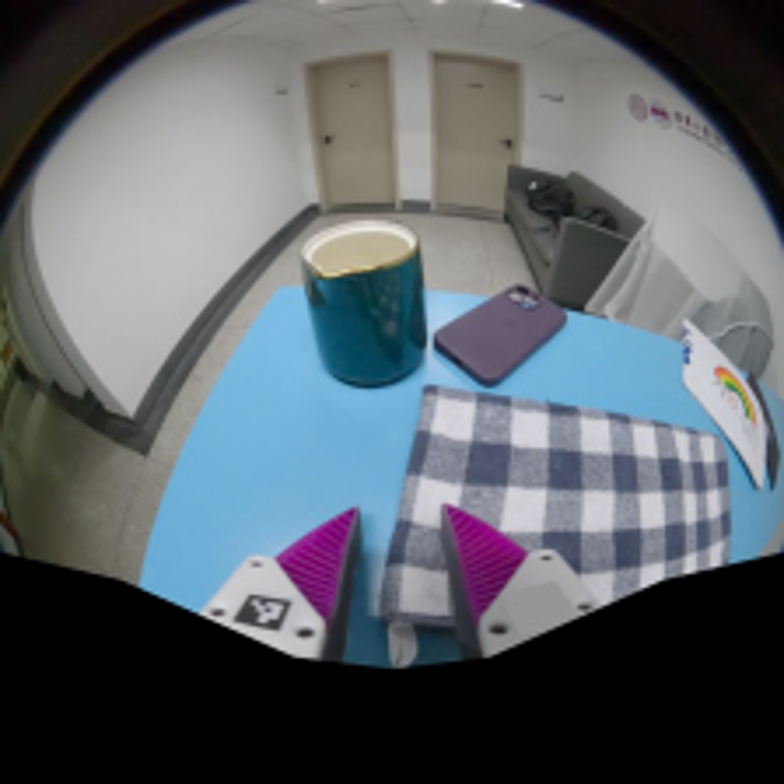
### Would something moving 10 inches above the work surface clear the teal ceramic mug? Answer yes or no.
yes

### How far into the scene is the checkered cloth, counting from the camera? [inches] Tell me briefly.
The camera is 6.8 inches from the checkered cloth.

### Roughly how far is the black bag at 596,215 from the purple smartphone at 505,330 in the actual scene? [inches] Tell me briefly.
My estimate is 84.0 inches.

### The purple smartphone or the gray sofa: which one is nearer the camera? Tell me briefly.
It's the purple smartphone.

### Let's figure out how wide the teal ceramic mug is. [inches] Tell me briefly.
Just about 3.3 inches.

